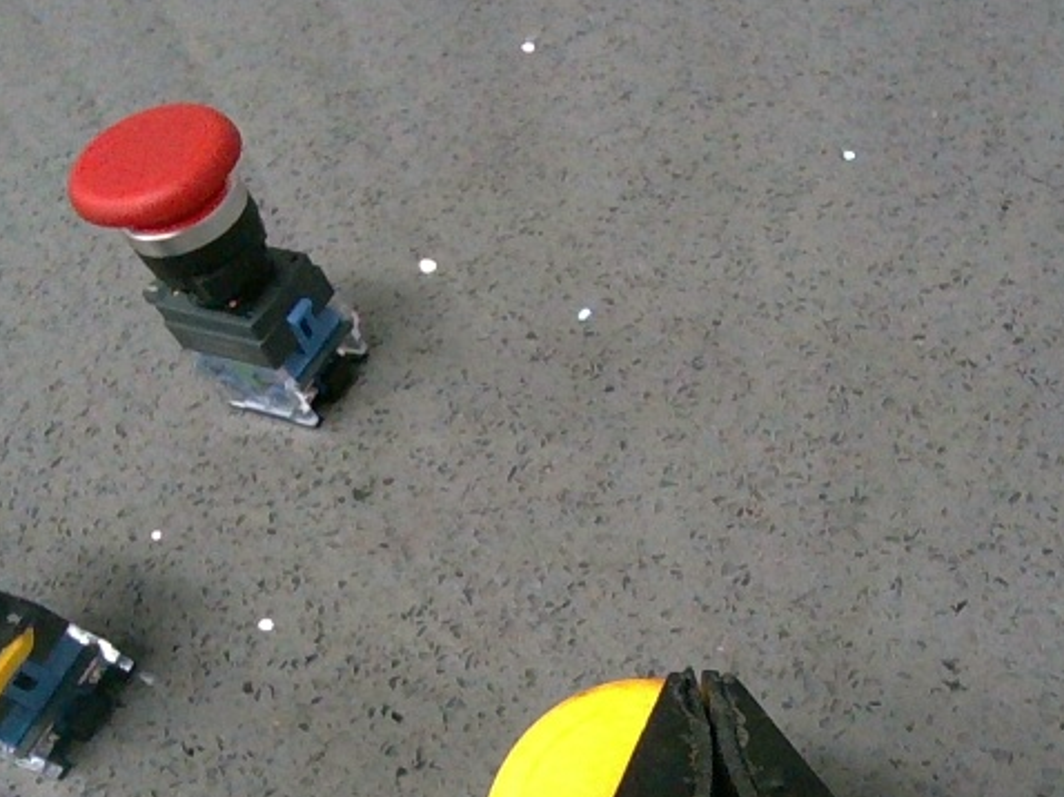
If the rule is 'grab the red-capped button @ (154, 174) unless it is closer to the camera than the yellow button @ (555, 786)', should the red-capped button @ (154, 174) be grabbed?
yes

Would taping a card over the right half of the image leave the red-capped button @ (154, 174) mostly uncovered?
yes

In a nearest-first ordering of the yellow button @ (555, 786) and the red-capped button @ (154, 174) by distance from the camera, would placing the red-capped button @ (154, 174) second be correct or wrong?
correct

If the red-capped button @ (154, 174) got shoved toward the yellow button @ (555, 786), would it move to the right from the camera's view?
yes

